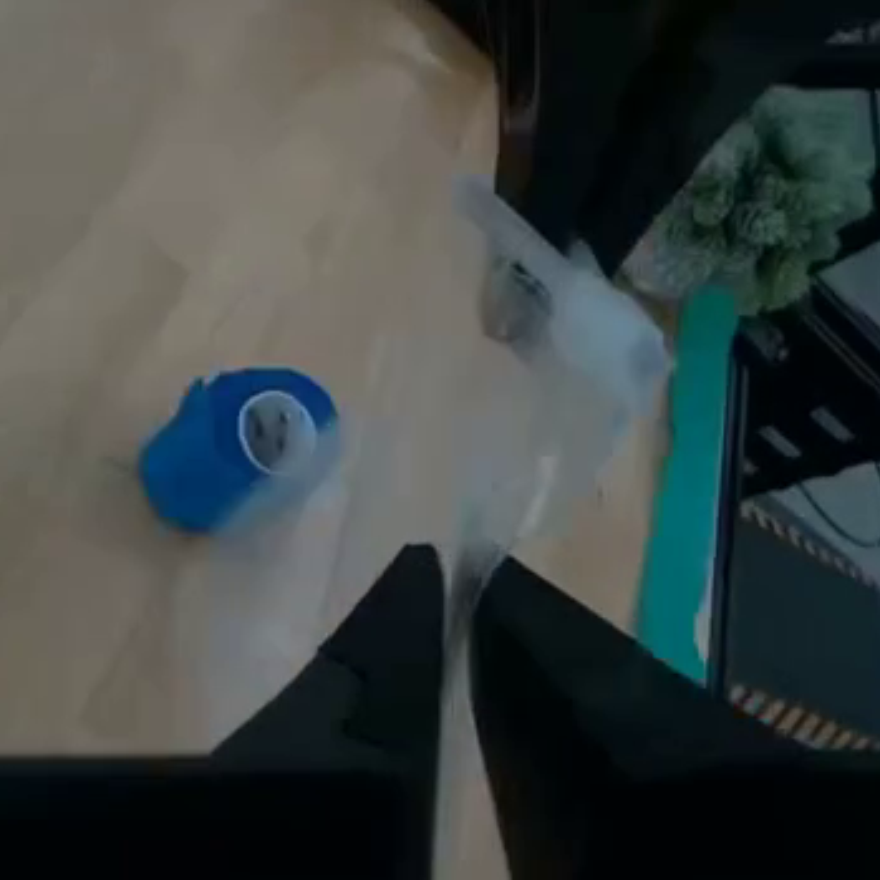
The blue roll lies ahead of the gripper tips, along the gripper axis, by 156 millimeters.
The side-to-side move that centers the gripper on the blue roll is 53 millimeters to the left.
